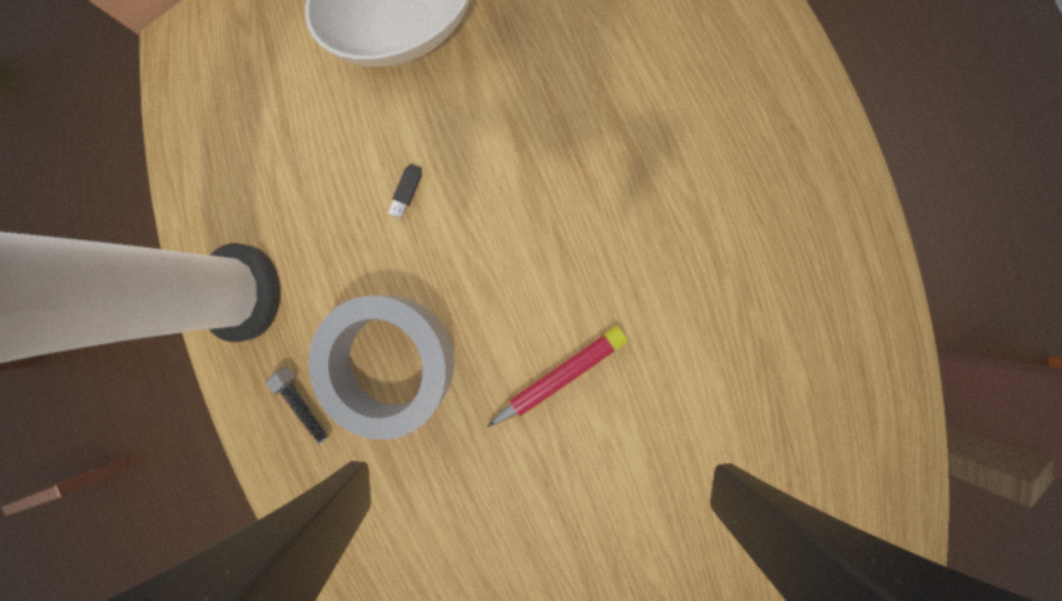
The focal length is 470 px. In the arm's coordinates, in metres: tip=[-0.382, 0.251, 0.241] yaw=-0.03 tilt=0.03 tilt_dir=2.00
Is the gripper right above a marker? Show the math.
Marker: at (561, 376)
Spot straight below the gripper: (529, 366)
Error right in the picture ≈ 0.025 m
Error up in the picture ≈ -0.005 m
Picture right, in the arm's axes = (cos(yaw), sin(yaw)) = (cos(-0.03), sin(-0.03)) = (1.000, -0.030)
Picture up, in the arm's axes = (-sin(yaw), cos(yaw)) = (0.030, 1.000)
Move = error right × picture right + error up × picture up = 0.025 × (1.000, -0.030) + (-0.005) × (0.030, 1.000) = (0.025, -0.006) m
Target = tip + move = (-0.382, 0.251) + (0.025, -0.006) = (-0.357, 0.245) m
Distance to move = √(0.025² + (-0.006)²) = 0.026 m
Lined up (within 0.02 m)? 0.026 ≥ 0.02, so no
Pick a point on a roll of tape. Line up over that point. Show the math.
Roll of tape: at (343, 383)
Spot straight below the gripper: (529, 366)
Error right in the picture ≈ -0.151 m
Error up in the picture ≈ -0.018 m
Picture right, in the arm's axes = (cos(yaw), sin(yaw)) = (cos(-0.03), sin(-0.03)) = (1.000, -0.030)
Picture up, in the arm's axes = (-sin(yaw), cos(yaw)) = (0.030, 1.000)
Move = error right × picture right + error up × picture up = -0.151 × (1.000, -0.030) + (-0.018) × (0.030, 1.000) = (-0.152, -0.013) m
Target = tip + move = (-0.382, 0.251) + (-0.152, -0.013) = (-0.534, 0.238) m
Distance to move = √((-0.152)² + (-0.013)²) = 0.153 m
Already lined up (within 0.02 m)? 0.153 ≥ 0.02, so no
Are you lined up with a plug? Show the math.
Plug: at (406, 189)
Spot straight below the gripper: (529, 366)
Error right in the picture ≈ -0.106 m
Error up in the picture ≈ 0.144 m
Picture right, in the arm's axes = (cos(yaw), sin(yaw)) = (cos(-0.03), sin(-0.03)) = (1.000, -0.030)
Picture up, in the arm's axes = (-sin(yaw), cos(yaw)) = (0.030, 1.000)
Move = error right × picture right + error up × picture up = -0.106 × (1.000, -0.030) + 0.144 × (0.030, 1.000) = (-0.102, 0.147) m
Target = tip + move = (-0.382, 0.251) + (-0.102, 0.147) = (-0.484, 0.398) m
Distance to move = √((-0.102)² + 0.147²) = 0.179 m
Lined up (within 0.02 m)? 0.179 ≥ 0.02, so no
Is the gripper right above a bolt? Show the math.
Bolt: at (296, 402)
Spot straight below the gripper: (529, 366)
Error right in the picture ≈ -0.201 m
Error up in the picture ≈ -0.039 m
Picture right, in the arm's axes = (cos(yaw), sin(yaw)) = (cos(-0.03), sin(-0.03)) = (1.000, -0.030)
Picture up, in the arm's axes = (-sin(yaw), cos(yaw)) = (0.030, 1.000)
Move = error right × picture right + error up × picture up = -0.201 × (1.000, -0.030) + (-0.039) × (0.030, 1.000) = (-0.202, -0.033) m
Target = tip + move = (-0.382, 0.251) + (-0.202, -0.033) = (-0.584, 0.218) m
Distance to move = √((-0.202)² + (-0.033)²) = 0.205 m
Lined up (within 0.02 m)? 0.205 ≥ 0.02, so no
